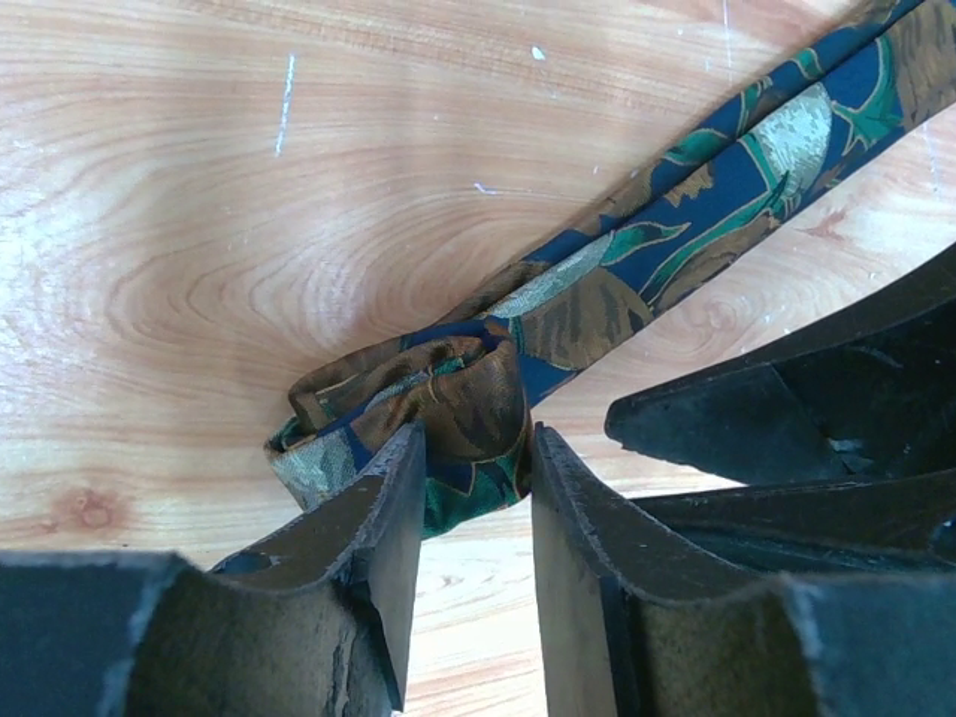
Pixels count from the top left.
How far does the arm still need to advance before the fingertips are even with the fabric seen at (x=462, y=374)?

The axial distance from the jaws to the fabric is 0.8 cm.

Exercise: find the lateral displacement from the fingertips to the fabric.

The horizontal offset in the image from the tool tip to the fabric is 0.4 cm to the left.

